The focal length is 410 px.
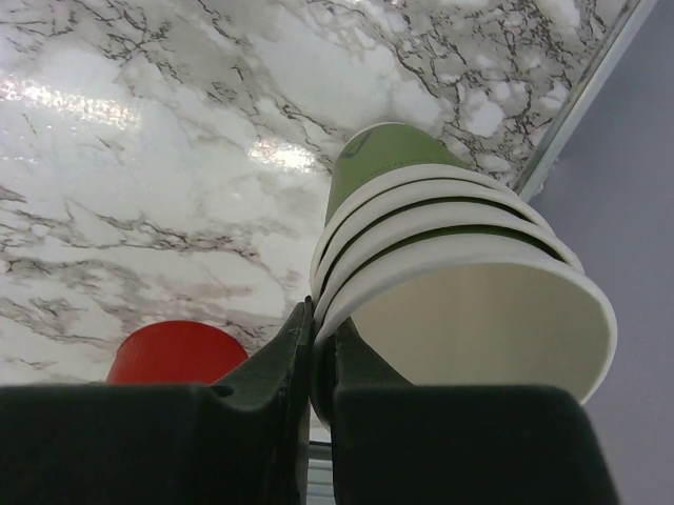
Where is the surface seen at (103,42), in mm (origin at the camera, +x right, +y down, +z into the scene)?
(-120, -107, 207)

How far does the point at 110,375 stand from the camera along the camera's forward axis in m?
0.295

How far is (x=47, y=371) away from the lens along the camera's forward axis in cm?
32.6

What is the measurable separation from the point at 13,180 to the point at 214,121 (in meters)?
0.124

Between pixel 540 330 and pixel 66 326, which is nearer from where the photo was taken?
pixel 540 330

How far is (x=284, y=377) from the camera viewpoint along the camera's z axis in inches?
3.16

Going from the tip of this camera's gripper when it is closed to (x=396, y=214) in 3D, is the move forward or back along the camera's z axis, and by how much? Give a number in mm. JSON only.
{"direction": "back", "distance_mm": 23}

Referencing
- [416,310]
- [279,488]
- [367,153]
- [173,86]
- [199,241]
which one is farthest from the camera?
[199,241]

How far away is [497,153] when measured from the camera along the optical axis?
0.874 ft

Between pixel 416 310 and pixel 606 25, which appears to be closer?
pixel 416 310

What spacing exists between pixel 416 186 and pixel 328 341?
0.057 metres

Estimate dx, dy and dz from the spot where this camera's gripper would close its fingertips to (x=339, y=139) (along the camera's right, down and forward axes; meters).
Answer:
(0.006, -0.089, 0.100)

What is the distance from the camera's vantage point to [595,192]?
0.899 ft

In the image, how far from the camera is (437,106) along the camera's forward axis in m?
0.245

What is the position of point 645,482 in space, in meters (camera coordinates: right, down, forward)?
(0.156, 0.116, 0.209)

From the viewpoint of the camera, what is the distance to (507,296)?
0.494ft

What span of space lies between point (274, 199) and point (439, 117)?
0.114 m

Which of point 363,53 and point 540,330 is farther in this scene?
point 363,53

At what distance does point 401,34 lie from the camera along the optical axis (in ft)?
0.726

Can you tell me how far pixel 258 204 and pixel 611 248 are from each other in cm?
22.4

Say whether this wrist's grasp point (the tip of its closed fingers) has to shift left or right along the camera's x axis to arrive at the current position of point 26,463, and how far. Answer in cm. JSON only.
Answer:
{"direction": "left", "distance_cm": 1.7}

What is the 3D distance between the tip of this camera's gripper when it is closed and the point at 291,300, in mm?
169

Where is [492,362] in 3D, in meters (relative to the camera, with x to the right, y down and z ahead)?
(0.056, 0.040, 0.152)

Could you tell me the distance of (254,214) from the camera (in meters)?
0.270

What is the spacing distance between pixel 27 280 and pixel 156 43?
0.185m

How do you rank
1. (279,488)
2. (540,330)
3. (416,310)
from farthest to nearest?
(416,310)
(540,330)
(279,488)

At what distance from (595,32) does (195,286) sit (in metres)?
0.298
